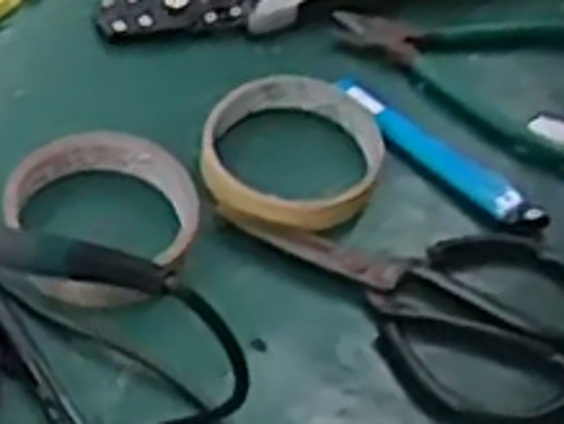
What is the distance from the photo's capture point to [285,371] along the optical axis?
1.963 feet

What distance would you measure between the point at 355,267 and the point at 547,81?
0.512ft

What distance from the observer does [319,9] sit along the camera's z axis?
72.6cm

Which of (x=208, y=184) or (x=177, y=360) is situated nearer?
(x=177, y=360)

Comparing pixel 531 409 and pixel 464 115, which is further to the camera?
pixel 464 115

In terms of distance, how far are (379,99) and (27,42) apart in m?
0.174

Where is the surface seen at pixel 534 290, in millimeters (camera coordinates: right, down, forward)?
(109, 34, 642)

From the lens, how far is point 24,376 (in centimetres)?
58.1

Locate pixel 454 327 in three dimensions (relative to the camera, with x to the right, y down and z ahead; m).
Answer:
(0.073, 0.049, 0.625)

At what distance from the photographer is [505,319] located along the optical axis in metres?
0.631

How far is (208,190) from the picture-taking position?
0.658m

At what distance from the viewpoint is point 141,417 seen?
0.576 metres

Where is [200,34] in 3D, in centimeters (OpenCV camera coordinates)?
(-4.1, -8.8, 72.3)

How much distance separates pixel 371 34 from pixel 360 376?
0.610 ft

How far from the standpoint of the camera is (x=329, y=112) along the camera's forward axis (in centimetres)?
68.6

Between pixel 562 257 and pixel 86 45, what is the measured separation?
0.811 ft

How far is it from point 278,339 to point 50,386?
0.320 feet

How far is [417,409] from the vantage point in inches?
23.71

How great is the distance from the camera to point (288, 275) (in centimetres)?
63.2

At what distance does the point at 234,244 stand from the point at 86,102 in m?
0.111
